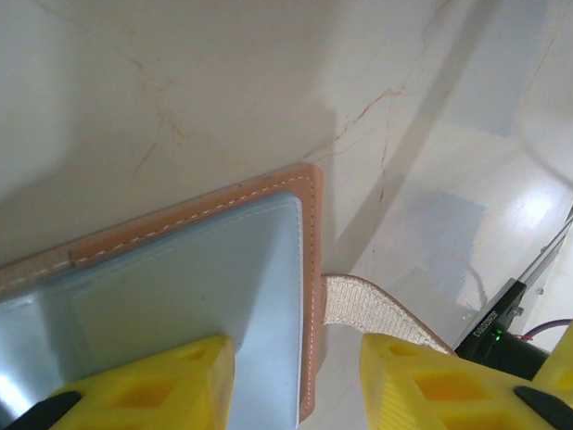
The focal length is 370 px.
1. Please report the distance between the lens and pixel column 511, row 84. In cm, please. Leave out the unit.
16.3
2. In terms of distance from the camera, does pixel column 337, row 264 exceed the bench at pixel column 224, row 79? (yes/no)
yes
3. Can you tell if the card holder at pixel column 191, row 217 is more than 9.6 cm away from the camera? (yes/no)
no
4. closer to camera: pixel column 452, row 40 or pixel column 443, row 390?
pixel column 443, row 390
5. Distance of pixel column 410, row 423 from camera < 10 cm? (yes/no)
yes
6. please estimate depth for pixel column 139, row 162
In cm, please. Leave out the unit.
6.3
